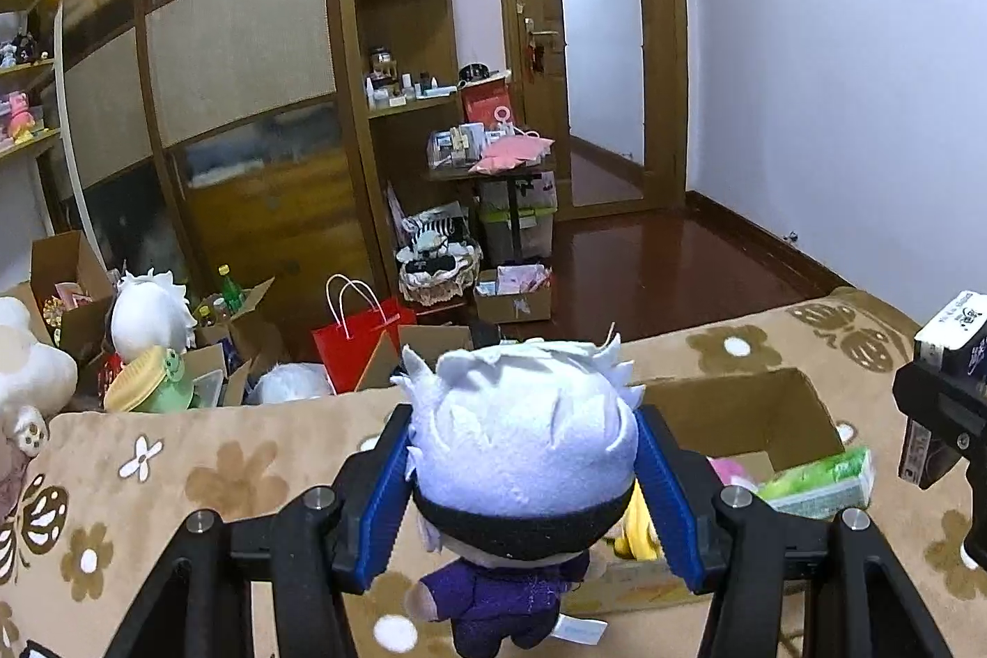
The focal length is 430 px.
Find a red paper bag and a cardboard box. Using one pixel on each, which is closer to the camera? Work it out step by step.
Red paper bag: at (345, 346), depth: about 85.7 cm
Cardboard box: at (531, 304), depth: about 133.4 cm
Compare the depths: 85.7 < 133.4
Answer: red paper bag
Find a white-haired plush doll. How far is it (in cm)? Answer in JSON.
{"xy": [523, 449], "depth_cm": 9.3}
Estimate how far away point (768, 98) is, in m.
1.434
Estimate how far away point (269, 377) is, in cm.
87.3
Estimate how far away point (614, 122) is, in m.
1.958
